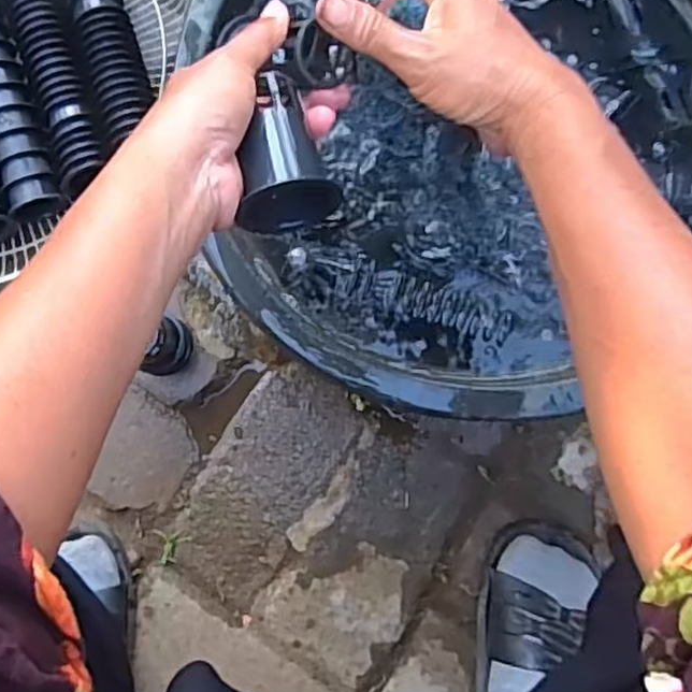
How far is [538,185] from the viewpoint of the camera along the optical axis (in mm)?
330

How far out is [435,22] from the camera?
1.107 ft

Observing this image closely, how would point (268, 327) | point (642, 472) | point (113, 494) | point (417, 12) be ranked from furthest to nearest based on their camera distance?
point (113, 494) → point (268, 327) → point (417, 12) → point (642, 472)

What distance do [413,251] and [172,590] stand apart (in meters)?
0.35

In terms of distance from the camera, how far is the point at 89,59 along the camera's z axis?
1.890ft

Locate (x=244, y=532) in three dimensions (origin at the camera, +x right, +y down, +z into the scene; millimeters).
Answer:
(-90, 157, 627)

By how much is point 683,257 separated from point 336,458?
0.39 metres

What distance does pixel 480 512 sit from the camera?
2.141 feet

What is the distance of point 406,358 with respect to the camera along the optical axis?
0.50 metres

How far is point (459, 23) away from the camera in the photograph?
329mm

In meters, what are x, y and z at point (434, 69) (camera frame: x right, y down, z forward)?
(0.039, -0.127, 0.327)

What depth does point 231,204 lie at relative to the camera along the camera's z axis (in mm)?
320

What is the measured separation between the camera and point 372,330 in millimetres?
503

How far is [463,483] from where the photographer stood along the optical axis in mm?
649

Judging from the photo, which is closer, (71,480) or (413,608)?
(71,480)

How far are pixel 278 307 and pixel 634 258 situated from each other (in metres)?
0.24

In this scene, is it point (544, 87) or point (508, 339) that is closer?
point (544, 87)

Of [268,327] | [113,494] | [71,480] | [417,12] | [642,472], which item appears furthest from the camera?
[113,494]

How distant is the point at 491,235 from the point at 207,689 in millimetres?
337

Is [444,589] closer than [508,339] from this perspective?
No

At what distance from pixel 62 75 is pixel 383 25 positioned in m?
0.38

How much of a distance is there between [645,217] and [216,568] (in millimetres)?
459

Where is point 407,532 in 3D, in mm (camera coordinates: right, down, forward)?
(47, 153, 636)
